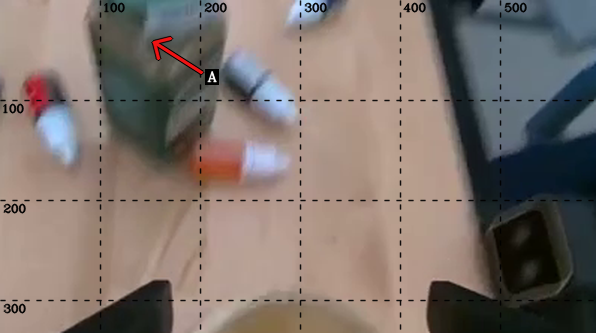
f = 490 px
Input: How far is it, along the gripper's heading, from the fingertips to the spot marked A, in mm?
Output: 86mm
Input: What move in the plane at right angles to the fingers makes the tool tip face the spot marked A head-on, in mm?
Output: 48mm left; 57mm up
